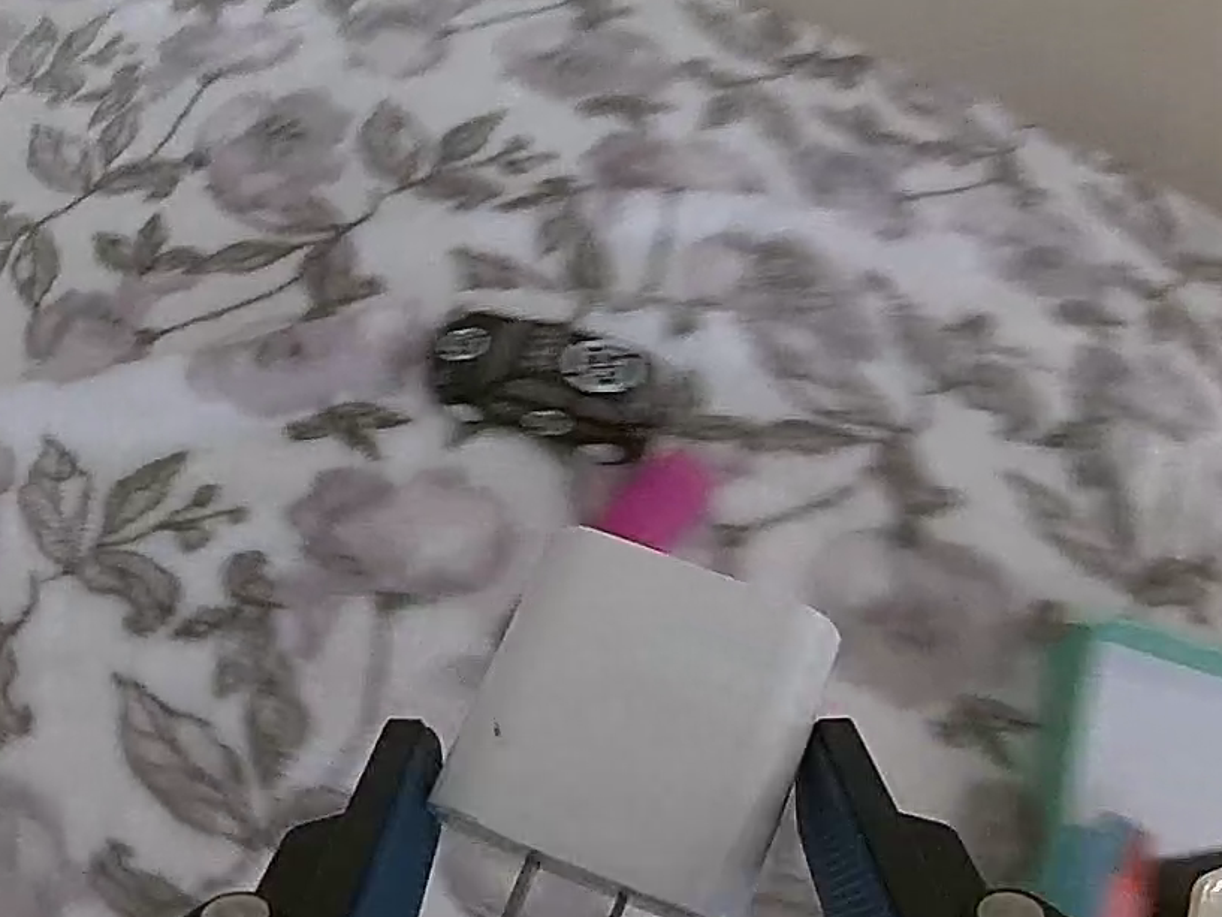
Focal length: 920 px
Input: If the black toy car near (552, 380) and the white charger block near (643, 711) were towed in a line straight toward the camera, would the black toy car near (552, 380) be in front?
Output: no
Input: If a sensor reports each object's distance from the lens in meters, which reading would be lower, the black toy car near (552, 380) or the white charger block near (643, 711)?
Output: the white charger block
